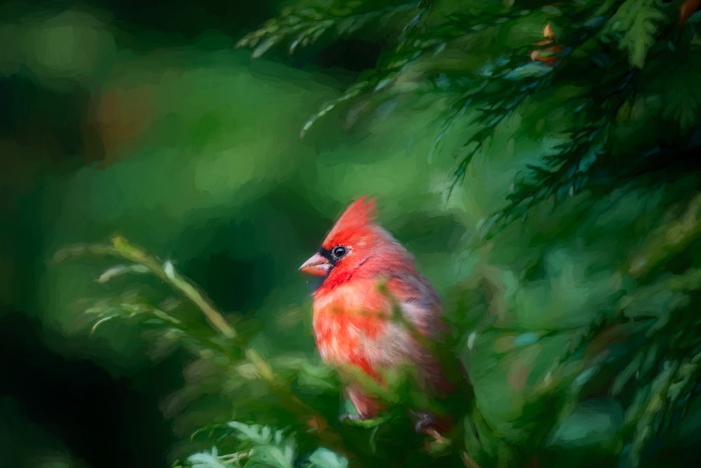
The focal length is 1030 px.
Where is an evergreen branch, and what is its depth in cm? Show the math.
Position in the image: (156, 270)
Edges: (66, 248), (235, 330)
Size in the image = √((235 − 66)² + (330 − 248)²) = 188 px
Physical size ≈ 12.0 cm
Depth = focal length × physical size ÷ size in the image = 1030 × 12.0 ÷ 188 = 65.7 cm
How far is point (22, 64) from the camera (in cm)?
79.3
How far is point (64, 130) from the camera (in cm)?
78.2
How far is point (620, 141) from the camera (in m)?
0.592
